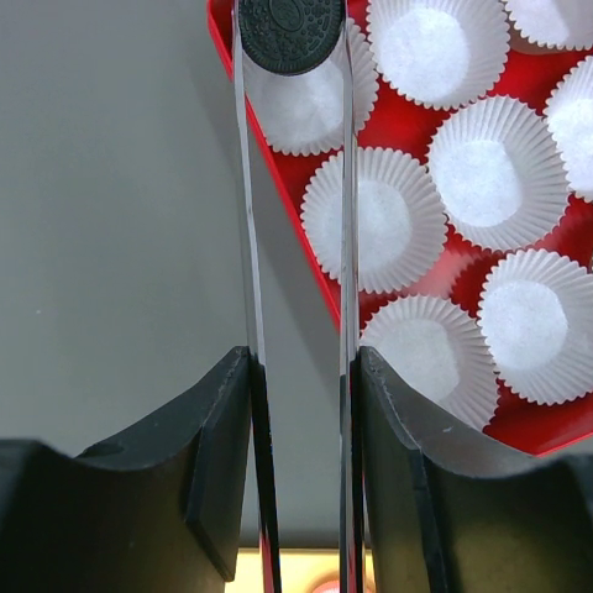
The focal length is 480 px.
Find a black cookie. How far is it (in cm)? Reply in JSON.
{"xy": [288, 36], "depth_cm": 13.8}
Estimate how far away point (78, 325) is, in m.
0.277
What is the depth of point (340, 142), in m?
0.255
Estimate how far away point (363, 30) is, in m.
0.248
